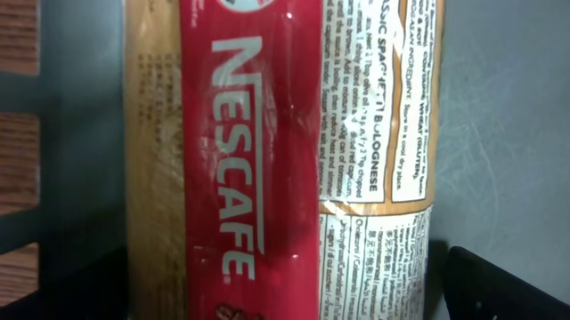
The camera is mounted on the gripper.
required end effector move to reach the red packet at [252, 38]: 0.5 centimetres left, 6.9 centimetres up and 1.1 centimetres back
